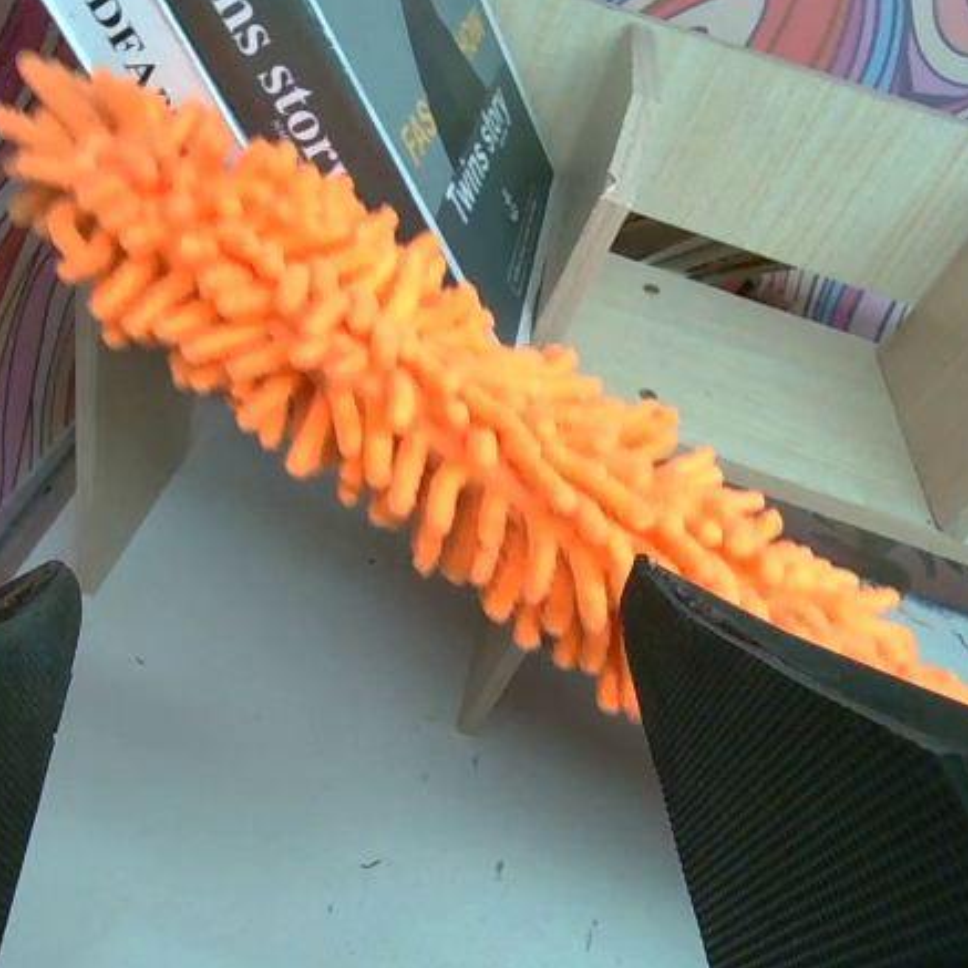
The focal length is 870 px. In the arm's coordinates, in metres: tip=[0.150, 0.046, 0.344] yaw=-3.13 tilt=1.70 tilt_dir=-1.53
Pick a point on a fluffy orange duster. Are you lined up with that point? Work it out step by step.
Fluffy orange duster: at (249, 264)
Going straight down, the gripper lands: below the image
Error right in the image ≈ -0.026 m
Error up in the image ≈ 0.095 m
Image right, in the arm's axes = (cos(yaw), sin(yaw)) = (cos(-3.13), sin(-3.13)) = (-1.000, -0.012)
Image up, in the arm's axes = (-sin(yaw), cos(yaw)) = (0.012, -1.000)
Move = error right · image right + error up · image up = -0.026 · (-1.000, -0.012) + 0.095 · (0.012, -1.000) = (0.027, -0.095) m
Target = tip + move = (0.150, 0.046) + (0.027, -0.095) = (0.177, -0.049) m
Length of the move = √(0.027² + (-0.095)²) = 0.099 m
Lined up (within 0.02 m)? 0.099 ≥ 0.02, so no
